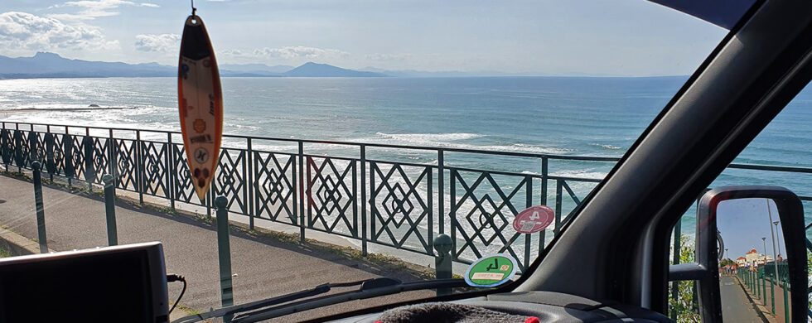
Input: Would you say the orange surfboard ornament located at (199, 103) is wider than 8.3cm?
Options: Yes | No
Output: No
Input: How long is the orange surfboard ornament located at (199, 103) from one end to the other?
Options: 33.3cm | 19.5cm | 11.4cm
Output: 19.5cm
